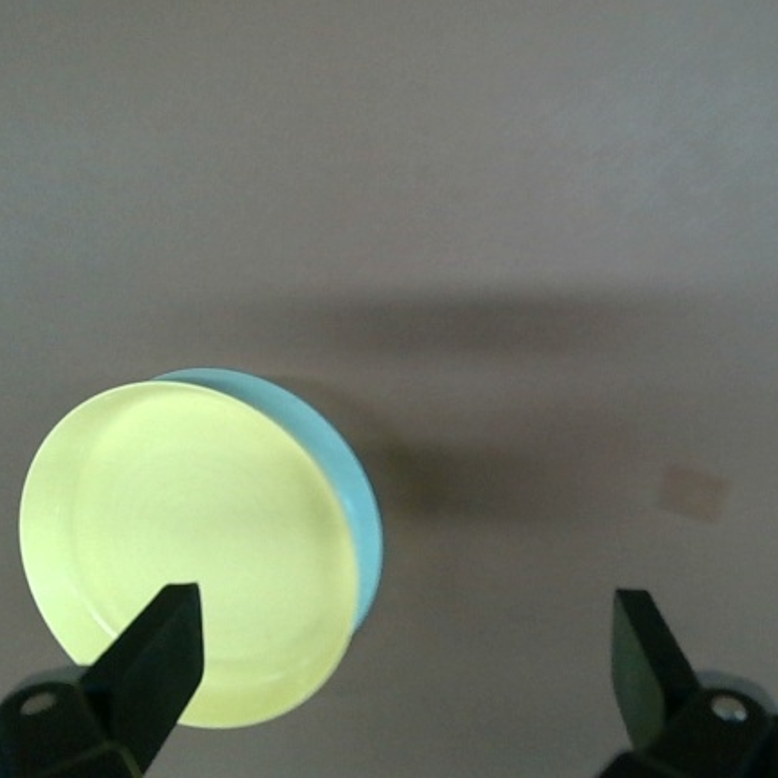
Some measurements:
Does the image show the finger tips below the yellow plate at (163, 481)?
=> Yes
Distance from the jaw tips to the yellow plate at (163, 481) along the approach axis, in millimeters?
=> 195 millimeters
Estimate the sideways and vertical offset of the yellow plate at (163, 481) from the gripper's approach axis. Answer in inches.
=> Left: 5.5 inches and down: 1.3 inches
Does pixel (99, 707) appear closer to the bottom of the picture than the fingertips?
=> Yes
